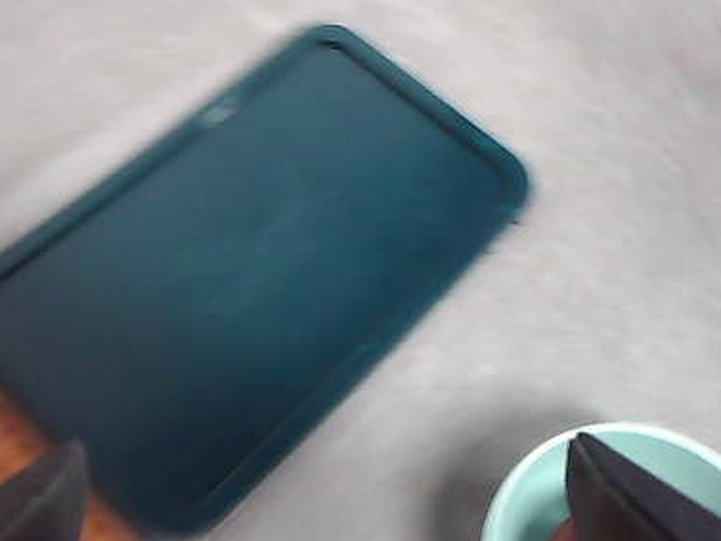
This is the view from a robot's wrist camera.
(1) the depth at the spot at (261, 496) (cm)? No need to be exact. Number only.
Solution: 38
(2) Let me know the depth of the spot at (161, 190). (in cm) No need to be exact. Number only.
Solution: 44
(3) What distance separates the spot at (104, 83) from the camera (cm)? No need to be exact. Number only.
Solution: 47
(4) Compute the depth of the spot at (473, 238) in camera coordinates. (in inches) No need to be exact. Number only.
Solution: 17
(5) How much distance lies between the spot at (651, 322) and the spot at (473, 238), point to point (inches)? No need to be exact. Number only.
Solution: 4
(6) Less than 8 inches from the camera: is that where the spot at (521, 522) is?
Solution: no
